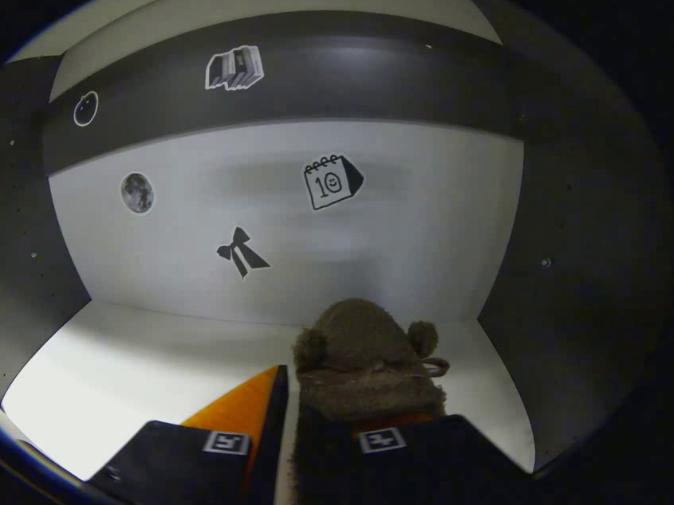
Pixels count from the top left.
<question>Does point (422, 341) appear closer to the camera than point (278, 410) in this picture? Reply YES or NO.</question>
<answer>NO</answer>
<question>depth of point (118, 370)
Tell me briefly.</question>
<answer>Around 14.2 centimeters.</answer>
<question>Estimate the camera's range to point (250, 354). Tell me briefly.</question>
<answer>It's roughly 19.7 centimeters from the lens.</answer>
